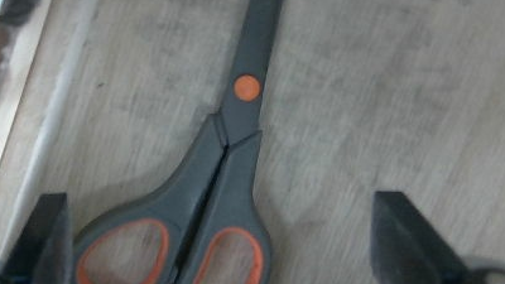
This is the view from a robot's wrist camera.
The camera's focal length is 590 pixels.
### How far sideways must you move the gripper to be aligned with the small scissors at <203, 203>? In cm, please.
left by 0.3 cm

### Does the TCP fall short of the small scissors at <203, 203> after 3.5 cm along its heading?
Options: Yes | No
Yes

